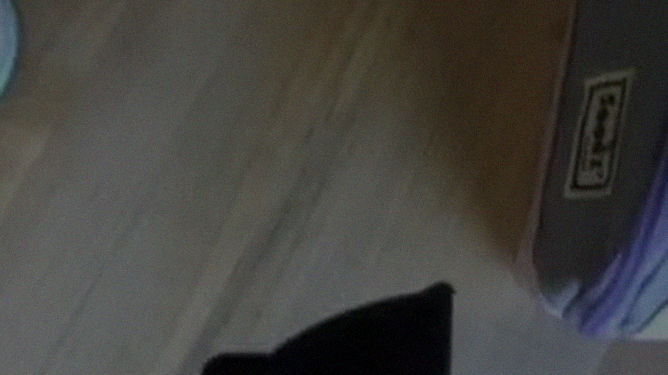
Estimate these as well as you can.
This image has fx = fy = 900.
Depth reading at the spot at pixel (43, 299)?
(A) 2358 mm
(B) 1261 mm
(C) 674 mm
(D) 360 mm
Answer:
(D)
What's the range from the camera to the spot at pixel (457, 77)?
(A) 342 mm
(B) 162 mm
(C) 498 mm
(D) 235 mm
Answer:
(A)
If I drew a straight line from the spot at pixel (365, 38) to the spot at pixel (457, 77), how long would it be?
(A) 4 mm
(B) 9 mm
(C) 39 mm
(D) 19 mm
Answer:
(C)
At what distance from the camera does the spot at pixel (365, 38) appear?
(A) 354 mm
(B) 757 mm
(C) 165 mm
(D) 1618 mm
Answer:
(A)
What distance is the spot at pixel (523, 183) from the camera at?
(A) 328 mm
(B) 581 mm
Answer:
(A)
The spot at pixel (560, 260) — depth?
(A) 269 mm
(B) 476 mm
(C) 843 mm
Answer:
(A)
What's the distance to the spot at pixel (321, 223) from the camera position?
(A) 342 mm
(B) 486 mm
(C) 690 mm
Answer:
(A)
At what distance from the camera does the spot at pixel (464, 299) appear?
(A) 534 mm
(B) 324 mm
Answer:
(B)
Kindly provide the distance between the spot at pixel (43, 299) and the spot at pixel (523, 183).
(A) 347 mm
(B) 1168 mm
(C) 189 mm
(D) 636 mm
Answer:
(C)
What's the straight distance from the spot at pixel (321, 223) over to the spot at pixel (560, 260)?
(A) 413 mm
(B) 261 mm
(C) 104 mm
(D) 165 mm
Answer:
(C)
